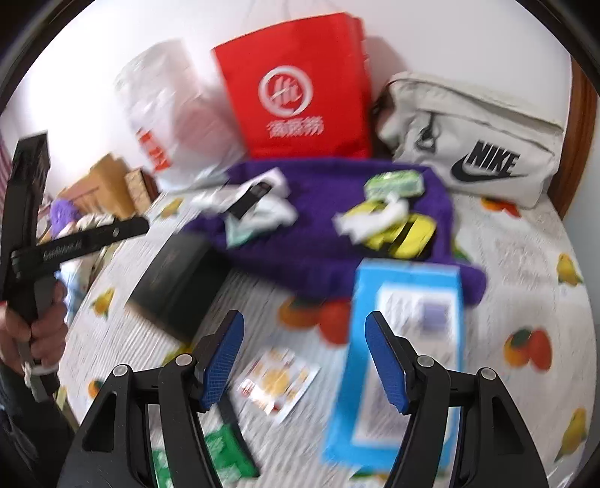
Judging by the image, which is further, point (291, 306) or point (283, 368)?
point (291, 306)

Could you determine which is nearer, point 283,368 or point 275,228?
point 283,368

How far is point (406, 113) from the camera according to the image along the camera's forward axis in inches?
10.93

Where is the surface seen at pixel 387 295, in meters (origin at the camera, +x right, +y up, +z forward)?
(0.062, -0.030, 0.164)

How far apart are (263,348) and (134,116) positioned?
464 mm

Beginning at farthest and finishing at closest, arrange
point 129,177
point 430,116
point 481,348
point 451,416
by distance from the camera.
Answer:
1. point 129,177
2. point 430,116
3. point 481,348
4. point 451,416

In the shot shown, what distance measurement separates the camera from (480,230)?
0.253 meters

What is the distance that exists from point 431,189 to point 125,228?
34.7 centimetres

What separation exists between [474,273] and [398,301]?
0.353 ft

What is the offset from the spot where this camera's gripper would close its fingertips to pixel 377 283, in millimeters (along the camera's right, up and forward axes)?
(55, 15, 42)

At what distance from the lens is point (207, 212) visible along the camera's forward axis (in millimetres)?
296

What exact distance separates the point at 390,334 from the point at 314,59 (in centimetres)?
34.2

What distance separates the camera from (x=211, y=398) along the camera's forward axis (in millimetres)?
63

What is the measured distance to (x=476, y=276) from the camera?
188mm

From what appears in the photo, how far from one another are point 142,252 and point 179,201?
0.142 meters

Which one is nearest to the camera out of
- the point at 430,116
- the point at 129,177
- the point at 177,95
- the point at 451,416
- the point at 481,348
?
the point at 451,416

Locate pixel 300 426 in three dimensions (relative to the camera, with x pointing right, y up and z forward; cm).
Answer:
(-0.3, -14.9, 16.1)

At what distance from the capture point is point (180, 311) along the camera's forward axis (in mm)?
211

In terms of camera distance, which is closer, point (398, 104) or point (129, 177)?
point (398, 104)

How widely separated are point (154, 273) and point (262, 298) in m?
0.132

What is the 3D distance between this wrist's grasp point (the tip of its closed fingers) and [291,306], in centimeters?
11.5

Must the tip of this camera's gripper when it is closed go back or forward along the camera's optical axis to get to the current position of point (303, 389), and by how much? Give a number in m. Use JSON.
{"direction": "forward", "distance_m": 0.055}

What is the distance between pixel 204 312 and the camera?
0.248 metres

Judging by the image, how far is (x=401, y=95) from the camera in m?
0.260

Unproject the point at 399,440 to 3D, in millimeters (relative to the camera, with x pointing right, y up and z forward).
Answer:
(59, -114, 99)

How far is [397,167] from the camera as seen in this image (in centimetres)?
31.4

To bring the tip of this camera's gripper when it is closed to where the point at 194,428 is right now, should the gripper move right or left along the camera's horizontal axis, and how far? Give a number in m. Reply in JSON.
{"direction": "left", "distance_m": 0.031}
